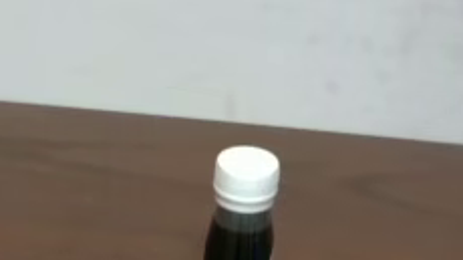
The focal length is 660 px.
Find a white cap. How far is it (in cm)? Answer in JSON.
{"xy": [244, 162], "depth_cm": 30.2}
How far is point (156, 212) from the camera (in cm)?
48.1
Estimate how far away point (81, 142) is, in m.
0.582
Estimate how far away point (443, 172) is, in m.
0.546
